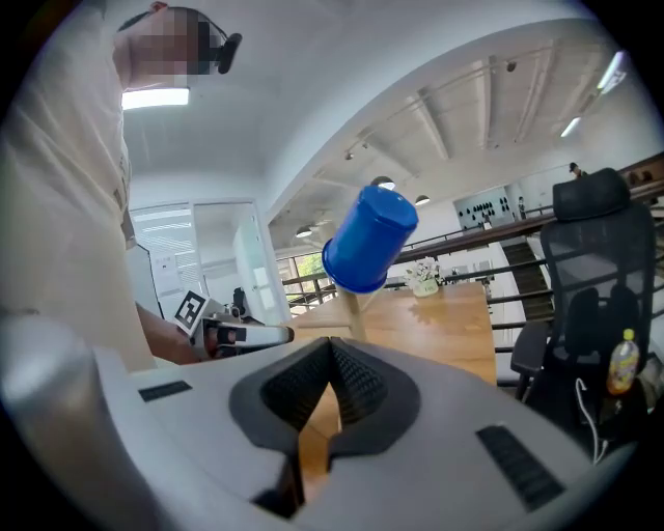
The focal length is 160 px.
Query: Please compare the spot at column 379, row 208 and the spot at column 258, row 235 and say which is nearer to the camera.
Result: spot at column 379, row 208
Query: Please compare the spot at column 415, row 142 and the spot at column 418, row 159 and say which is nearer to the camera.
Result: spot at column 415, row 142
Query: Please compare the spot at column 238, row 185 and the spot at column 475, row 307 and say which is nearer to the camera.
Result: spot at column 475, row 307
